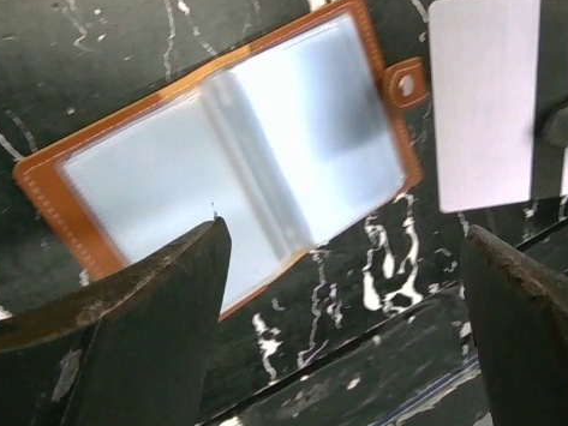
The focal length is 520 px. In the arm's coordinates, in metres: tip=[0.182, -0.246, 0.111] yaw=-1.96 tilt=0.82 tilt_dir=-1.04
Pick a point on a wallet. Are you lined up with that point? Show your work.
Wallet: at (263, 143)
Going straight down, the gripper lands at: (230, 170)
Offset right in the image ≈ 0.016 m
Offset up in the image ≈ 0.010 m
Image right, in the arm's axes = (cos(yaw), sin(yaw)) = (cos(-1.96), sin(-1.96)) = (-0.379, -0.925)
Image up, in the arm's axes = (-sin(yaw), cos(yaw)) = (0.925, -0.379)
Move = offset right · image right + offset up · image up = 0.016 · (-0.379, -0.925) + 0.010 · (0.925, -0.379) = (0.003, -0.019) m
New position = tip + move = (0.182, -0.246) + (0.003, -0.019) = (0.185, -0.265) m
Distance to move = √(0.003² + (-0.019)²) = 0.019 m
Lined up (within 0.02 m)? 0.019 < 0.02, so yes
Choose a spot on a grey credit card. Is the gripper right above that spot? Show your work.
Grey credit card: at (512, 35)
Going straight down, the gripper lands at: (230, 170)
Offset right in the image ≈ 0.065 m
Offset up in the image ≈ 0.056 m
Image right, in the arm's axes = (cos(yaw), sin(yaw)) = (cos(-1.96), sin(-1.96)) = (-0.379, -0.925)
Image up, in the arm's axes = (-sin(yaw), cos(yaw)) = (0.925, -0.379)
Move = offset right · image right + offset up · image up = 0.065 · (-0.379, -0.925) + 0.056 · (0.925, -0.379) = (0.027, -0.081) m
New position = tip + move = (0.182, -0.246) + (0.027, -0.081) = (0.209, -0.327) m
Distance to move = √(0.027² + (-0.081)²) = 0.085 m
Lined up (within 0.02 m)? 0.085 ≥ 0.02, so no
